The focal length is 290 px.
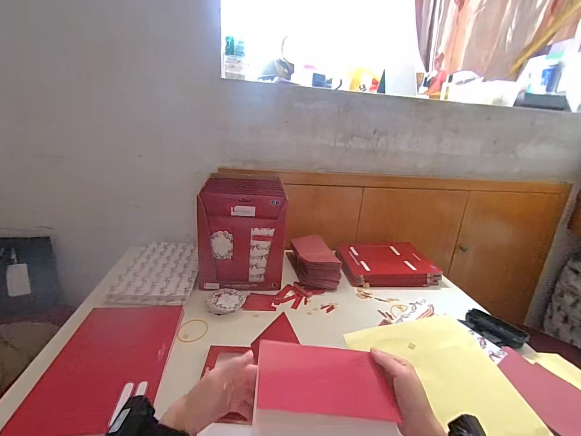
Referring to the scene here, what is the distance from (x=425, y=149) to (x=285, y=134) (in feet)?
1.625

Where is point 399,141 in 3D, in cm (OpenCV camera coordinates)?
(36.0, -25.1, 96.4)

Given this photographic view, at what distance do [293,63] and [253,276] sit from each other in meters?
0.877

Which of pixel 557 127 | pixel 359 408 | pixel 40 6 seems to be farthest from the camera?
pixel 557 127

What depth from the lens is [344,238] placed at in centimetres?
101.1

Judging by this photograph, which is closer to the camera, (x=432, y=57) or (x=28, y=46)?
(x=28, y=46)

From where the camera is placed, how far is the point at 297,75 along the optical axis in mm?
1020

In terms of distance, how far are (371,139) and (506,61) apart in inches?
44.73

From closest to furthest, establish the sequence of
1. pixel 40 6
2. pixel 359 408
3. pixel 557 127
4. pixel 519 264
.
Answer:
pixel 359 408, pixel 40 6, pixel 557 127, pixel 519 264

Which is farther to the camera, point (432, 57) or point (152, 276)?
point (432, 57)

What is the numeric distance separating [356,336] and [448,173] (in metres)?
0.775

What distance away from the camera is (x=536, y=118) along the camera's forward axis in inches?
39.45

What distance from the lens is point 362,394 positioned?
393 mm

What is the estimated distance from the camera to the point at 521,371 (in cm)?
54.3

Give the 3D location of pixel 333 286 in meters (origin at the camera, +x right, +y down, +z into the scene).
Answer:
(0.111, 0.176, 0.755)

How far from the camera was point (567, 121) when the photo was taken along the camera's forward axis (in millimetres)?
1015

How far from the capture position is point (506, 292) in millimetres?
1349

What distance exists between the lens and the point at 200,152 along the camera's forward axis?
2.901 feet

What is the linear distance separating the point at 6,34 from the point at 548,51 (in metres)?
2.066

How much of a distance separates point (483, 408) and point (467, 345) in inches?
4.03

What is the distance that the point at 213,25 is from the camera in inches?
30.79

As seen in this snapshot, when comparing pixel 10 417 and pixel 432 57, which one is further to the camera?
pixel 432 57

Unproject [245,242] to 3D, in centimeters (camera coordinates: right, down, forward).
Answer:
(-10.5, 5.9, 69.1)
